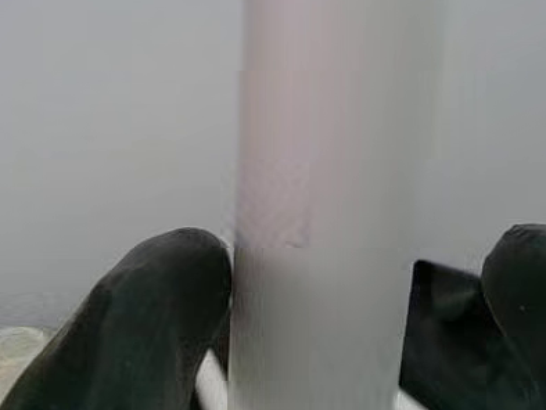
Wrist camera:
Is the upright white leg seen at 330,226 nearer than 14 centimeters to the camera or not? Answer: Yes.
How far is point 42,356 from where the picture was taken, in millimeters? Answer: Approximately 65 millimeters.
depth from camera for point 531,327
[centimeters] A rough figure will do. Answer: Approximately 8 centimeters.
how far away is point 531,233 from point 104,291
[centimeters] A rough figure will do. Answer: Approximately 7 centimeters.
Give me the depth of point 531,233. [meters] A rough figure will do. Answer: Approximately 0.09 meters.
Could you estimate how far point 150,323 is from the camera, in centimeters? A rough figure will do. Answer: Approximately 7 centimeters.
